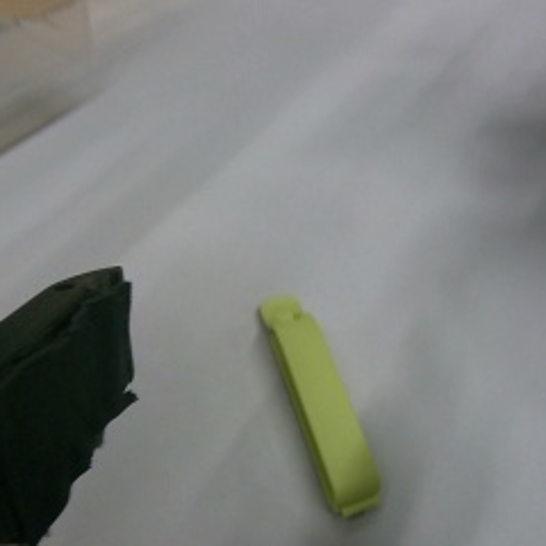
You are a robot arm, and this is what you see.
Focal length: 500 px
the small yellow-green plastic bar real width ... 0.6 inches
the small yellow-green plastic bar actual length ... 2.7 inches
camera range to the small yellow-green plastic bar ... 5.2 inches
